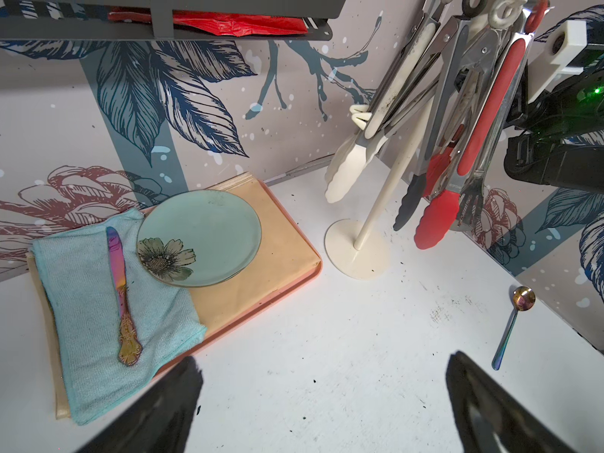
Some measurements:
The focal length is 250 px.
What's the z-distance of the surface at column 375, row 439 from the camera in centimeters? Return JSON.
Answer: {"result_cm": 33.9}
What's the z-distance of the surface at column 308, row 104 from the camera in centimeters? Return JSON.
Answer: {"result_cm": 59.9}
What's the z-distance of the surface at column 545, row 271 from the camera in centimeters? Return JSON.
Answer: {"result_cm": 56.3}
